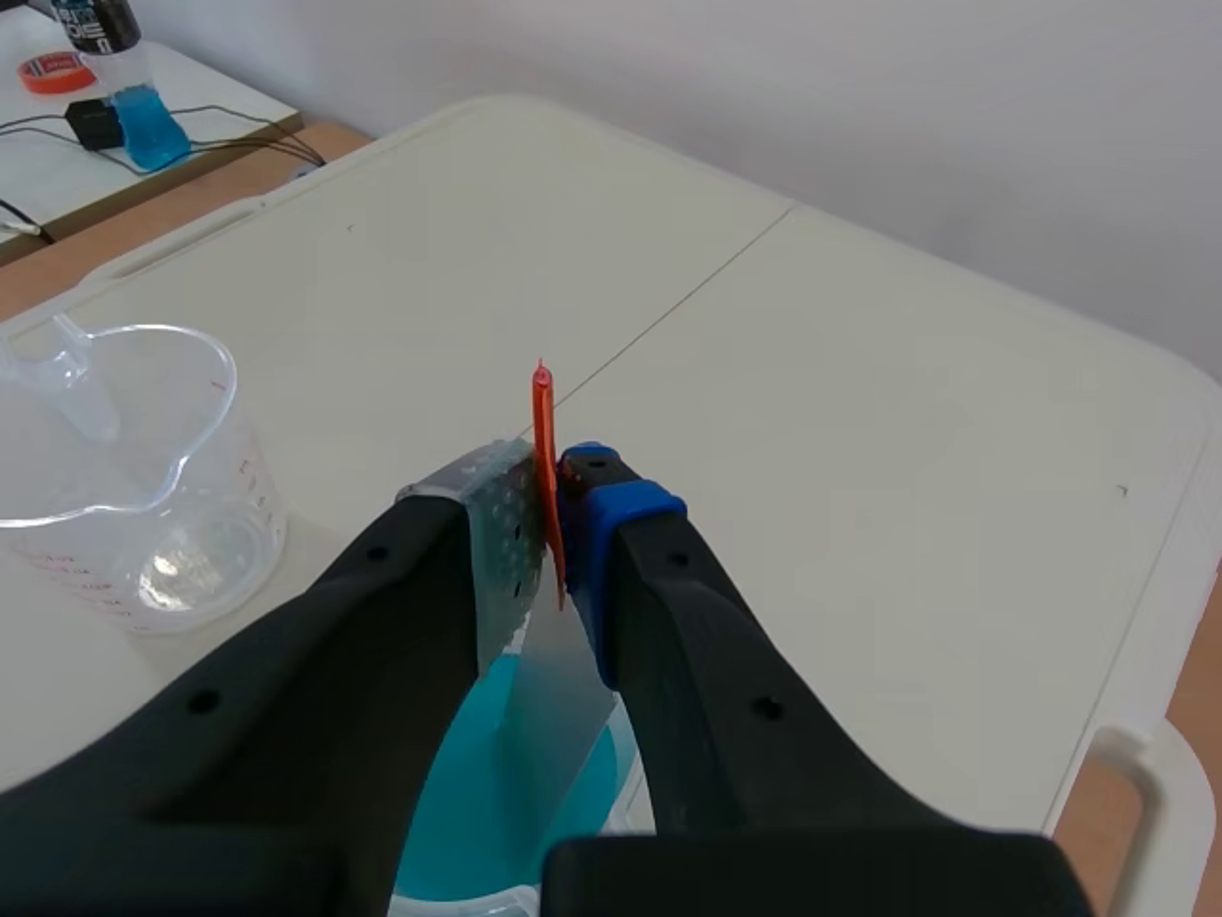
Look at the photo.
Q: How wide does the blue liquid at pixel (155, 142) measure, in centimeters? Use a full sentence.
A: The physical width of the blue liquid at pixel (155, 142) comes out to 5.9 centimeters.
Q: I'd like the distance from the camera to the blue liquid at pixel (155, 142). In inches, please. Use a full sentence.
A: Relative to the camera, the blue liquid at pixel (155, 142) sits at a depth of 34.4 inches.
